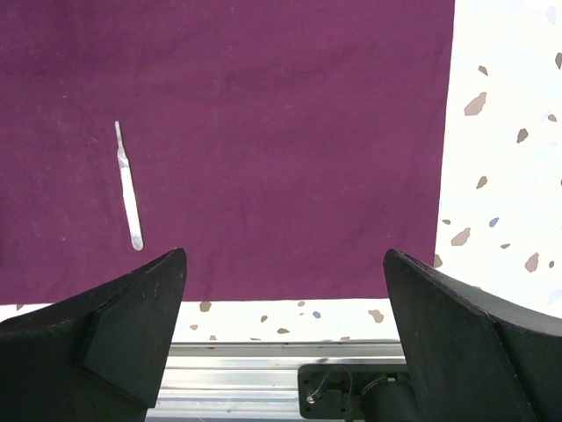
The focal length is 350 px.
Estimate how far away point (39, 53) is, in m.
0.291
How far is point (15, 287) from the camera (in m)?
0.373
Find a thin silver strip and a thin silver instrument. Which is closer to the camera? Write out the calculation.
Thin silver strip: at (213, 380), depth ≈ 39.7 cm
Thin silver instrument: at (129, 198), depth ≈ 33.0 cm
Depths: 33.0 < 39.7
Answer: thin silver instrument
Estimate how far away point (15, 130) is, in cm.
31.5
